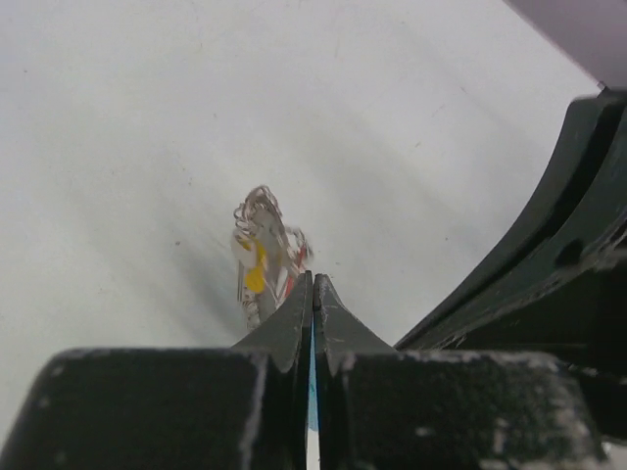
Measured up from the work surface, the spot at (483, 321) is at two hundred twenty-six millimetres.
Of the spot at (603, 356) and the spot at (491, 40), the spot at (603, 356) is higher.
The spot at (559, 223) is two hundred thirty-nine millimetres above the work surface.
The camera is three hundred forty-two millimetres above the work surface.
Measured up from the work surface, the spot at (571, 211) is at two hundred forty-three millimetres.
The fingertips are one hundred ninety-six millimetres off the work surface.
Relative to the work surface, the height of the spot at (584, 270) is two hundred fifty-three millimetres.
